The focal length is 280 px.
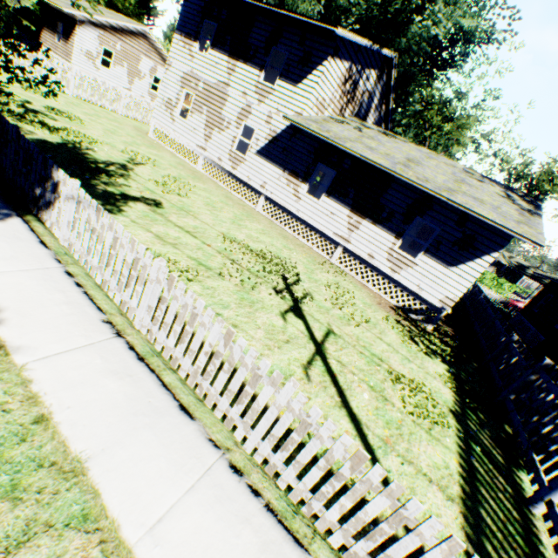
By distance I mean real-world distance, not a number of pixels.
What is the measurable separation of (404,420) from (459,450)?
1.30 m

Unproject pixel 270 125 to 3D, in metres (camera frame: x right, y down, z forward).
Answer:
(-0.41, -7.66, 13.96)

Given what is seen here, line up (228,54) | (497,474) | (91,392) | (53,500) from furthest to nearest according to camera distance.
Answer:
(228,54) → (497,474) → (91,392) → (53,500)

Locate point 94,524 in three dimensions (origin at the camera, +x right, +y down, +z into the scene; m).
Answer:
(-1.55, 2.07, 2.35)

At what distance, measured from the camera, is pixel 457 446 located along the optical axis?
579cm

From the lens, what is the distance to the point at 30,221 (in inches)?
208

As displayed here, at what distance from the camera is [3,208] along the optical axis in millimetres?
5242

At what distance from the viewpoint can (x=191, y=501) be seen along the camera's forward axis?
2.80 metres

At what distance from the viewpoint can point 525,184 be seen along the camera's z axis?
138ft

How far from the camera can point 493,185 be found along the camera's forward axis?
42.7 ft

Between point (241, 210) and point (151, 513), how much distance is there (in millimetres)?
12471

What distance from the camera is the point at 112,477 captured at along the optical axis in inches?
105

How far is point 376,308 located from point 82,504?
1005 cm

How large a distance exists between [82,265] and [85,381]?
2546 mm

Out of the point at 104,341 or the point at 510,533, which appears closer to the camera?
the point at 104,341

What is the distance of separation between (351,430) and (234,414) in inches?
92.4

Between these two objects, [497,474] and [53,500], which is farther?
[497,474]

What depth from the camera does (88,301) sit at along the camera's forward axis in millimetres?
4340

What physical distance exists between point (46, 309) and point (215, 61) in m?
16.6

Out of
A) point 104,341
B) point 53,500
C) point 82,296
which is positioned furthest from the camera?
point 82,296

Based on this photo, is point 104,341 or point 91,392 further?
point 104,341

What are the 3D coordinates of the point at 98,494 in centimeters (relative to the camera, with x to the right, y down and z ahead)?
(-163, 195, 253)

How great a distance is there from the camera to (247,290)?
23.6 feet
